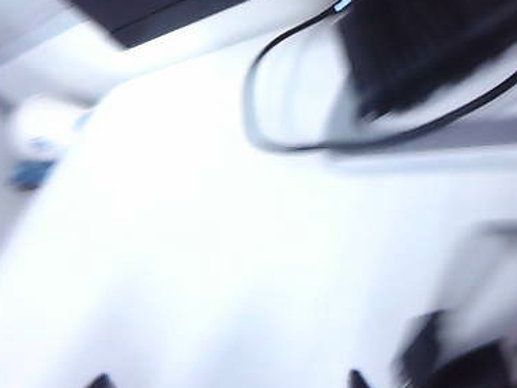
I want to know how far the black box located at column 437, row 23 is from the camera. 0.286 meters
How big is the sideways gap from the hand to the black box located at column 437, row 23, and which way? 0.071 meters to the right
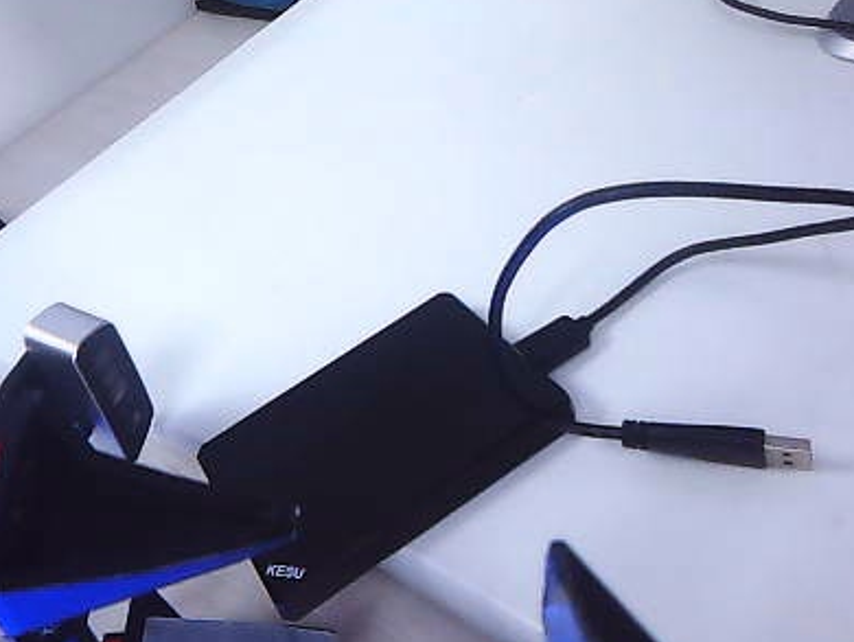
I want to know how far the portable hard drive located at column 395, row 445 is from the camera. 0.343 meters
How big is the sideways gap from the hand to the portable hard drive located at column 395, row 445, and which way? 0.031 meters to the right
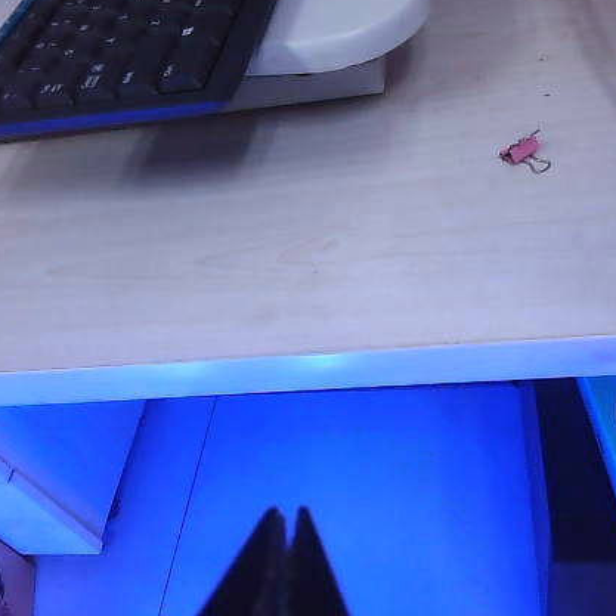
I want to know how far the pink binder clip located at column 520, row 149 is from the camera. 0.315 meters
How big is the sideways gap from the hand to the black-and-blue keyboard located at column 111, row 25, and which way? 0.109 meters to the left
